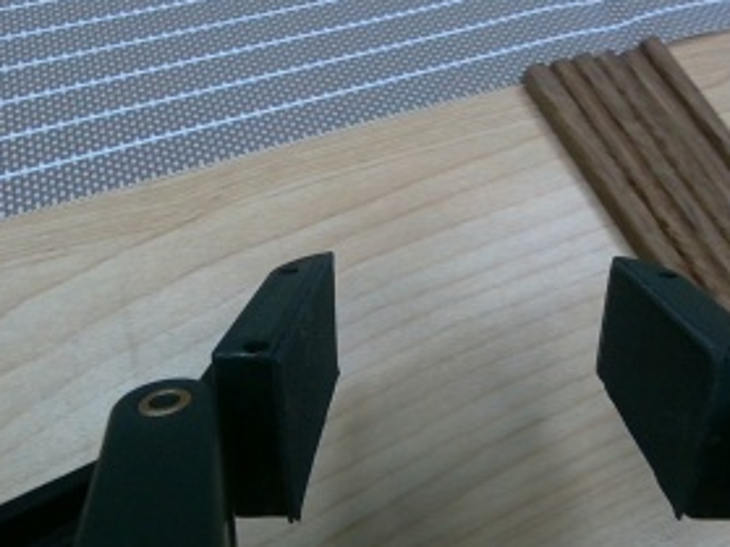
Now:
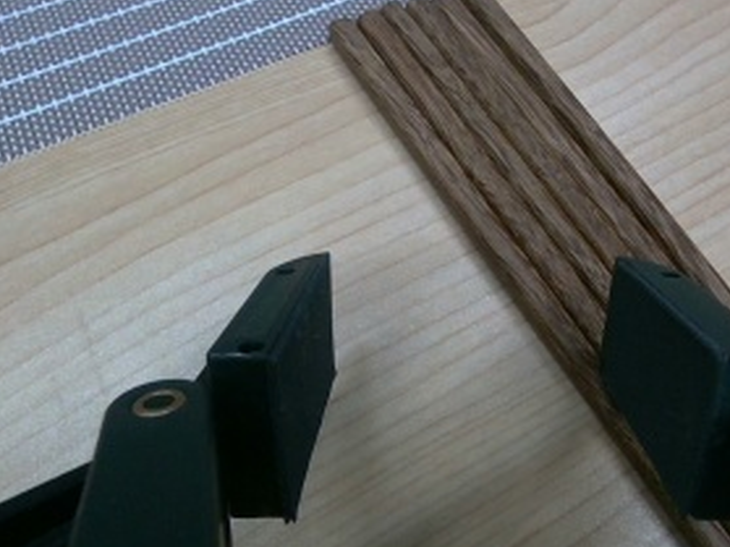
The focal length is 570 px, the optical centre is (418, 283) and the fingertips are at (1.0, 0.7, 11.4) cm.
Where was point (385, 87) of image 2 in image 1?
[582, 134]
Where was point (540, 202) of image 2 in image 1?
[726, 261]
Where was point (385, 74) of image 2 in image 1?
[582, 121]
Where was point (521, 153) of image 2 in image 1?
[708, 212]
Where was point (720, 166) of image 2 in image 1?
out of view
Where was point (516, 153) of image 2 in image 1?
[703, 212]
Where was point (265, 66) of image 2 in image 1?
[463, 98]
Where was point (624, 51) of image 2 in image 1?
out of view
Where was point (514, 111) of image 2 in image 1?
[699, 171]
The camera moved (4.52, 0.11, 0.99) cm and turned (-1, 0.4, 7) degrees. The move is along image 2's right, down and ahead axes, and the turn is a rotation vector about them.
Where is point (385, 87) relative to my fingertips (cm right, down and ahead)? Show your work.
In image 1: (582, 134)
Lens distortion: small
With the camera's turn undone = (582, 134) rotated by (1, -0.4, -7) degrees = (558, 105)
Disparity in x = 558 - 385 = 173 px
Pixels from centre = 558 - 418 = 140 px
Depth = (focal length × move right - pixels from centre × move ahead) / disparity = (570 × 4.52 - 140 × 0.99) / 173 = (2576.4 - 138.6) / 173 = 2437.8 / 173 = 14.1 cm
Right of the camera = (x - centre x) × depth / focal length = (385 - 418) × 14.1 / 570 = -0.8 cm
Down from the camera = (y - centre y) × depth / focal length = (87 - 283) × 14.1 / 570 = -4.8 cm
From the fingertips = (right, down, depth) - fingertips = (-0.8, -4.8, 14.1) - (1.0, 0.7, 11.4) = (-1.8, -5.5, 2.7) cm
Between the fingers? no
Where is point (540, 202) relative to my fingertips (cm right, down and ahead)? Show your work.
In image 1: (726, 261)
Lens distortion: small
With the camera's turn undone = (726, 261) rotated by (1, -0.4, -7) degrees = (716, 214)
Disparity in x = 716 - 540 = 176 px
Pixels from centre = 716 - 418 = 298 px
Depth = (focal length × move right - pixels from centre × move ahead) / disparity = (570 × 4.52 - 298 × 0.99) / 176 = (2576.4 - 295.02) / 176 = 2281.38 / 176 = 13.0 cm
Right of the camera = (x - centre x) × depth / focal length = (540 - 418) × 13.0 / 570 = 2.8 cm
Down from the camera = (y - centre y) × depth / focal length = (202 - 283) × 13.0 / 570 = -1.8 cm
From the fingertips = (right, down, depth) - fingertips = (2.8, -1.8, 13.0) - (1.0, 0.7, 11.4) = (1.8, -2.5, 1.6) cm
Between the fingers? no
